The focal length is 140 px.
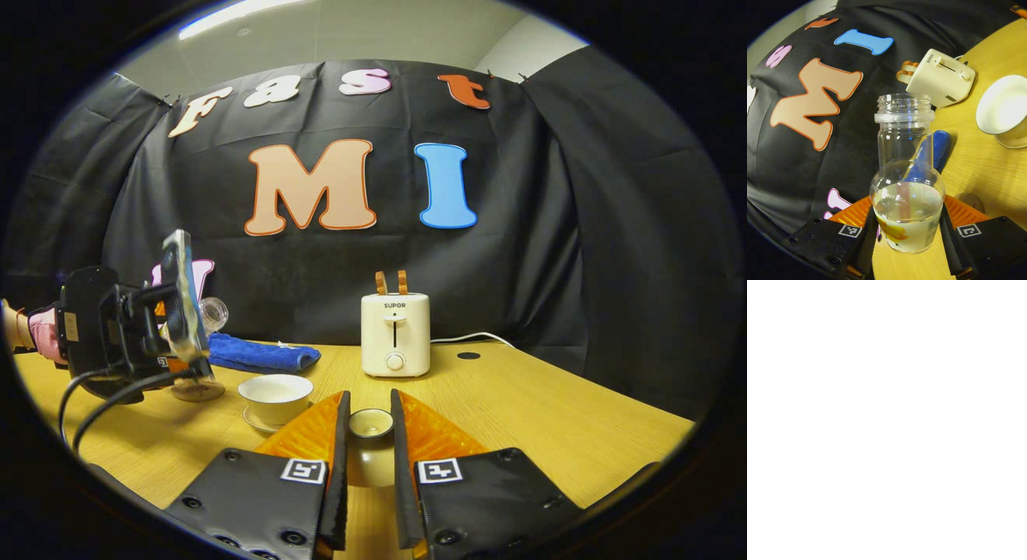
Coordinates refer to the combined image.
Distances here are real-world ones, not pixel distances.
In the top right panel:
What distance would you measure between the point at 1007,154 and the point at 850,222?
0.18m

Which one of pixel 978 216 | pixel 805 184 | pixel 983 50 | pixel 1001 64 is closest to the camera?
pixel 978 216

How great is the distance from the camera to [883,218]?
85mm

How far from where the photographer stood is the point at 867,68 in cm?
47.9

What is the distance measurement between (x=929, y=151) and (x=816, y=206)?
575 mm

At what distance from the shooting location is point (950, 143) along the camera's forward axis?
9.54 inches

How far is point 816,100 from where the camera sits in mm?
435

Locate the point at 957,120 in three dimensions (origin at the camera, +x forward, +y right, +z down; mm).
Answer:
(291, 172, -55)

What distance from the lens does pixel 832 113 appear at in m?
0.45

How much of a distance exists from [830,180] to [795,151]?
188 millimetres

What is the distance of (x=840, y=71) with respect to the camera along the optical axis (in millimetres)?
454

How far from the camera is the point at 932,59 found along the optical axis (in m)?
0.24

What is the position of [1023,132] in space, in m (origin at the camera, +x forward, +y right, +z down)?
(0.083, 0.140, -0.008)

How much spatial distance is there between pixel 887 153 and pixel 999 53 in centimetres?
39.7

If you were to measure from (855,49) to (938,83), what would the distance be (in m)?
0.45

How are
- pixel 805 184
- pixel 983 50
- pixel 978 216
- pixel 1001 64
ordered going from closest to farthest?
1. pixel 978 216
2. pixel 1001 64
3. pixel 983 50
4. pixel 805 184

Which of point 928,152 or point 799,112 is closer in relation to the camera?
point 928,152

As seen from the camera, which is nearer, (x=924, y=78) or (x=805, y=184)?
(x=924, y=78)

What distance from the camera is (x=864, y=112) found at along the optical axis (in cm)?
47.6

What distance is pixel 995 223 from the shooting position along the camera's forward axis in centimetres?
4.7

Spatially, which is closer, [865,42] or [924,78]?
[924,78]

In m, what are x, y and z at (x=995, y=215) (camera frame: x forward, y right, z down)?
(0.083, 0.110, 0.095)

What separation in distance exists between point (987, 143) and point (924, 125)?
14.8cm
